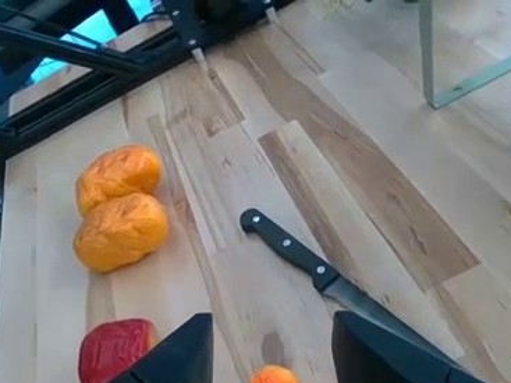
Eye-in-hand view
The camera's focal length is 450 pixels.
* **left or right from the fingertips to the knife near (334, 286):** right
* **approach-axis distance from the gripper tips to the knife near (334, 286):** 8 in
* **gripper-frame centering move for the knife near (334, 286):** right by 2 in, down by 3 in
